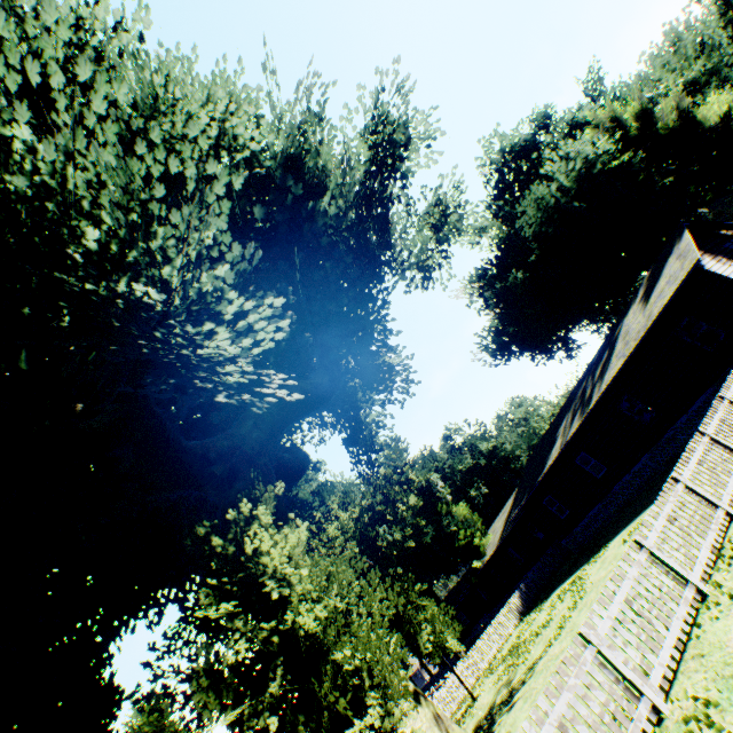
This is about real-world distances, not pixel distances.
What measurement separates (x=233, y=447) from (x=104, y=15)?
16516 mm

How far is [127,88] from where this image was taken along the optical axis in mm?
8156

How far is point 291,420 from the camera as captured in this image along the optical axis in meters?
18.0

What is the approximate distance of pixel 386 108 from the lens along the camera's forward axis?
22516 mm

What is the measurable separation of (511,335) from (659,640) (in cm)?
3243

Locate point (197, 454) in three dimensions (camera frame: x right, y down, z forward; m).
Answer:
(-6.90, 3.58, 14.96)

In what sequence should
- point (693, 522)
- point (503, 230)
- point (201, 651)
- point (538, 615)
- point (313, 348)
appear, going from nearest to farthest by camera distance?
point (201, 651) < point (693, 522) < point (313, 348) < point (538, 615) < point (503, 230)

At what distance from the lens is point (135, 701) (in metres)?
6.15

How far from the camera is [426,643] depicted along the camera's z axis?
19094 millimetres

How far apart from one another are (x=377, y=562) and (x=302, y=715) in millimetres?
41213

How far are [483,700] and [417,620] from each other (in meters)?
4.35

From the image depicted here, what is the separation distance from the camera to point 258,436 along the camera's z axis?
15.6m

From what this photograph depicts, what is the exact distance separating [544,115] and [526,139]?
2447mm

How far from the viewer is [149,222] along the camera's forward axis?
29.7ft

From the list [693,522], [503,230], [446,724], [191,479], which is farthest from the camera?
[503,230]

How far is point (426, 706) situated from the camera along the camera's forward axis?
9.65 meters

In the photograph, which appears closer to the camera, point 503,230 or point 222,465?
point 222,465

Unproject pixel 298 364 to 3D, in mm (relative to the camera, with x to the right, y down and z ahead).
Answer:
(-5224, -132, 28094)

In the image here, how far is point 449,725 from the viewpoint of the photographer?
371 inches

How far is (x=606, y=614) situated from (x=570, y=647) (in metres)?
0.95

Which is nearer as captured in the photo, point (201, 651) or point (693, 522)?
point (201, 651)

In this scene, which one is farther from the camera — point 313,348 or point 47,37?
point 313,348

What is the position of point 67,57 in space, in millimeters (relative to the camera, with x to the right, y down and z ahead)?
(-10687, -11014, 13078)
